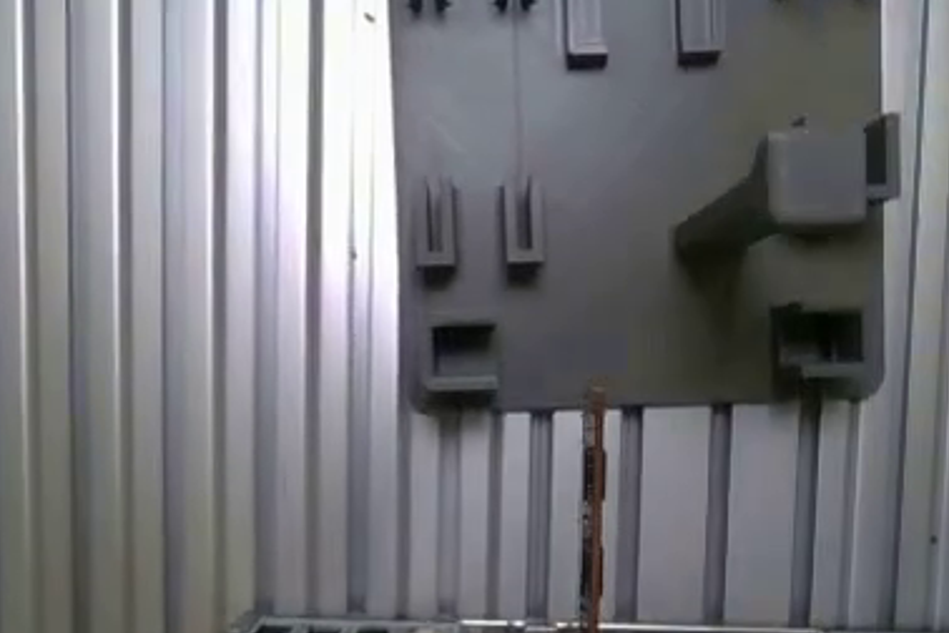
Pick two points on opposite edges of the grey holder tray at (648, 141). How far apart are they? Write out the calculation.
True size ~ 19.8 cm
Opposite edges: (396, 147), (896, 130)
Size in the image = sqrt((896 - 396)**2 + (147 - 130)**2) = 500 px
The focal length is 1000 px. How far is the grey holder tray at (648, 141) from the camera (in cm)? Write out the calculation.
Distance from the camera = focal length * true size / size in the image = 1000 * 19.8 / 500 = 39.6 cm
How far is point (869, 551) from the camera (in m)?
0.44
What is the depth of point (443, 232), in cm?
39.6
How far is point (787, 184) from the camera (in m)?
0.28
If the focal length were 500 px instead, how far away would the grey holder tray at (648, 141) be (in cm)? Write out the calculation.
Distance from the camera = focal length * true size / size in the image = 500 * 19.8 / 500 = 19.8 cm
